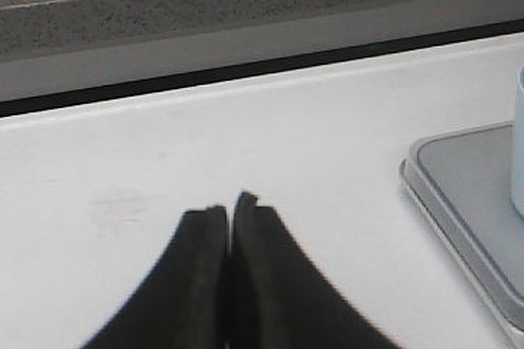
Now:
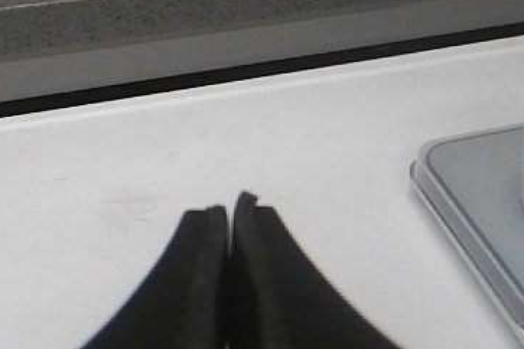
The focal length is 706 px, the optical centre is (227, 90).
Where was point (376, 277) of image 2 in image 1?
[366, 275]
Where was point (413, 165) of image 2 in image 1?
[403, 163]
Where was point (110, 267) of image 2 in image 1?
[101, 267]
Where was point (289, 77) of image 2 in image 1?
[280, 76]
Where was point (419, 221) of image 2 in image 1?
[409, 219]
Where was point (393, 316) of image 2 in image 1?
[383, 314]
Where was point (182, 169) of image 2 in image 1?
[173, 169]
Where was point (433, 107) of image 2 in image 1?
[424, 105]
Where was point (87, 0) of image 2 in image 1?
[77, 0]
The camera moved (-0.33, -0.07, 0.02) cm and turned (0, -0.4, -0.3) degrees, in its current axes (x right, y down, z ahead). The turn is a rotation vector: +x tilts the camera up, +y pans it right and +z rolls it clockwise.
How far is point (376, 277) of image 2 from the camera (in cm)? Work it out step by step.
Same point in image 1: (366, 275)
Lens distortion: small
With the camera's turn undone = (366, 275) rotated by (0, 0.4, 0.3) degrees = (370, 276)
Shift in x = 370 − 376 = -6 px, too small to triangulate
Depth by eye ≈ 41.7 cm
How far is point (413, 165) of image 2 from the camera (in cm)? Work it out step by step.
Same point in image 1: (403, 163)
Lens distortion: small
With the camera's turn undone = (403, 163) rotated by (0, 0.4, 0.3) degrees = (408, 164)
Shift in x = 408 − 413 = -5 px, too small to triangulate
Depth by eye ≈ 46.3 cm
